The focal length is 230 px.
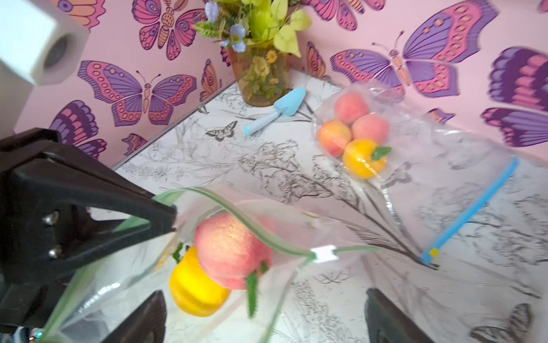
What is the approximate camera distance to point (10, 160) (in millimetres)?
107

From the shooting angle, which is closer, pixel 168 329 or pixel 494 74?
pixel 168 329

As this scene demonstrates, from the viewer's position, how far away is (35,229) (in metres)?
0.11

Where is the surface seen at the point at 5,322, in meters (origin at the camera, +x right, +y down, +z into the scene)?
(-0.361, 0.189, 0.285)

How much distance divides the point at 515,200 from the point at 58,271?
59.9 cm

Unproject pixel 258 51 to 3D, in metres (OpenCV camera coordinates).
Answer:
(-0.037, -0.259, 0.527)

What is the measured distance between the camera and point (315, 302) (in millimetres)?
348

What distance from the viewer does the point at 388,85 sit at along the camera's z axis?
54.1cm

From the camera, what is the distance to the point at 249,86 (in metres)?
0.60

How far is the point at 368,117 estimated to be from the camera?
46.6cm

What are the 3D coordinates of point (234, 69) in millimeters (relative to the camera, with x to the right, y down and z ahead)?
(-104, -246, 583)

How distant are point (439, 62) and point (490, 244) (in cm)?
32.9

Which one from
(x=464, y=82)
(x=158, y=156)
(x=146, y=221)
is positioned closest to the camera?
(x=146, y=221)

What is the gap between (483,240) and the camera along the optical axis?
0.37 m

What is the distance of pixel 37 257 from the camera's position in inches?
4.67

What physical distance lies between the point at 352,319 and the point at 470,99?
459 mm

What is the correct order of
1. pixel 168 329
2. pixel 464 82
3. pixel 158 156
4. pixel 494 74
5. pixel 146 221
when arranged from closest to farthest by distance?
1. pixel 146 221
2. pixel 168 329
3. pixel 494 74
4. pixel 464 82
5. pixel 158 156

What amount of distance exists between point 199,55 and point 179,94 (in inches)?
4.95

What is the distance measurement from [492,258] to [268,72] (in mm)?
535

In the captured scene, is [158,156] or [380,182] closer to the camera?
[380,182]

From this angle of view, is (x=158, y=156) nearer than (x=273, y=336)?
No

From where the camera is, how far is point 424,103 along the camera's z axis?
540 mm

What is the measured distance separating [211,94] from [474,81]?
0.69 metres
